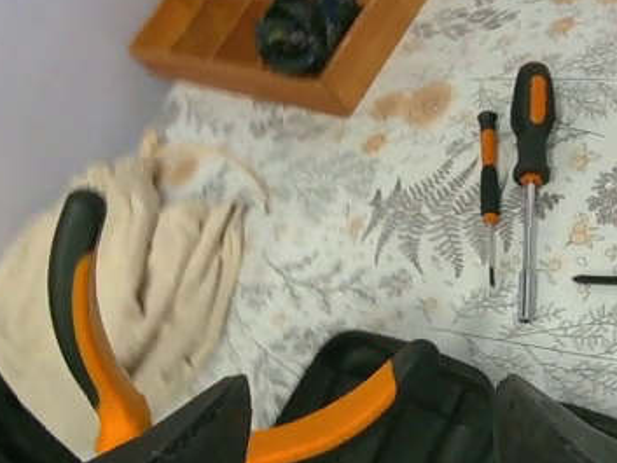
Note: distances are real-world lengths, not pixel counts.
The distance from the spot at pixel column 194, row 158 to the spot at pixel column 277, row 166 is 12.3 cm.
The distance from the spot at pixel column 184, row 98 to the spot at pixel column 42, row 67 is 15.2 cm.
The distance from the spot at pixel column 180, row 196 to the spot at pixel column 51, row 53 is 23.4 cm.
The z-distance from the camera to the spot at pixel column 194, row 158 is 73.0 cm.
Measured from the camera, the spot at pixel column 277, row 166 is 64.5 cm away.
